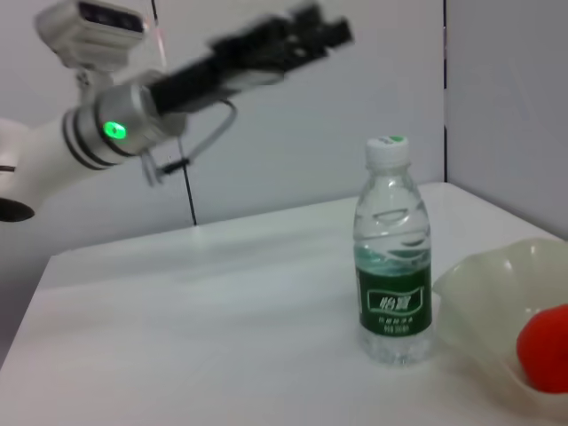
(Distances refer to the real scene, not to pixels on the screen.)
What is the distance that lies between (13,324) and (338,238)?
1.598ft

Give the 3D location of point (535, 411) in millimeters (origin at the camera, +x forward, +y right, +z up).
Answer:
(373, 169, -136)

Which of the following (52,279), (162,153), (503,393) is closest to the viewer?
(503,393)

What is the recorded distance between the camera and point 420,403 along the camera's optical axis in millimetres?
392

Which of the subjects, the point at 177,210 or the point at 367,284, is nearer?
the point at 367,284

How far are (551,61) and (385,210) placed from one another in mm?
330

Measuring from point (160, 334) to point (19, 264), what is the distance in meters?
0.349

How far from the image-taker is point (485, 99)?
28.30 inches

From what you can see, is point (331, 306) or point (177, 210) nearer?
point (331, 306)

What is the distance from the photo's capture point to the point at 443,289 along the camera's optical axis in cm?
43.5

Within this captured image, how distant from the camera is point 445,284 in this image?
17.35 inches

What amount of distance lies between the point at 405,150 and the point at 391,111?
43.5 cm

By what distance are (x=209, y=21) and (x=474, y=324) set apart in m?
0.504

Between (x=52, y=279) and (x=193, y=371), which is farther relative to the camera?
(x=52, y=279)

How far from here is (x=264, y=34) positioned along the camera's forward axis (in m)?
0.393

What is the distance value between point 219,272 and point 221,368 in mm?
190

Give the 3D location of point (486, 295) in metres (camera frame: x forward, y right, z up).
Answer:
(0.461, 0.167, -0.069)

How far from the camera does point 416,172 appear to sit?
2.778ft

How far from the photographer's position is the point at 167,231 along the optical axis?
0.797m

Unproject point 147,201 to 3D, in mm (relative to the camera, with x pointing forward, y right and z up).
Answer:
(778, -205, 19)

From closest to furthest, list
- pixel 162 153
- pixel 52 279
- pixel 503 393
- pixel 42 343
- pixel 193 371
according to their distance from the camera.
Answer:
1. pixel 503 393
2. pixel 193 371
3. pixel 42 343
4. pixel 52 279
5. pixel 162 153

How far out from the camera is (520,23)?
62.6 centimetres

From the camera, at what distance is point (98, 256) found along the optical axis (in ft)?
2.350
